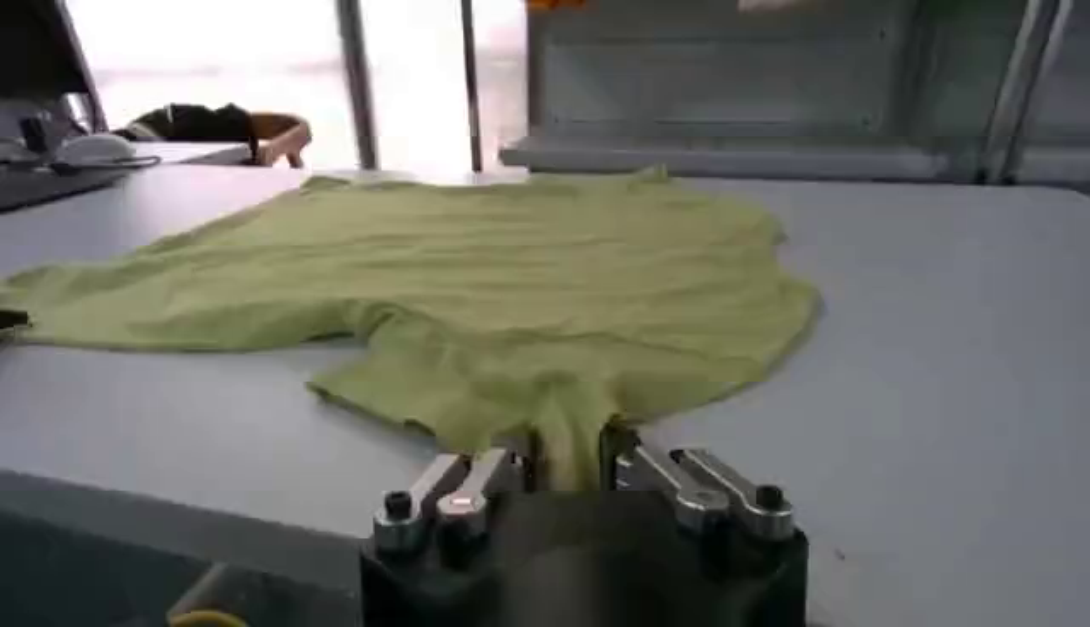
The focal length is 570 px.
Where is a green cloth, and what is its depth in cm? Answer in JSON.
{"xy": [562, 304], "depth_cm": 35.2}
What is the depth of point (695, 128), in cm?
140.5
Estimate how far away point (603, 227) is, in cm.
49.7
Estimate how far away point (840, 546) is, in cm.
18.2
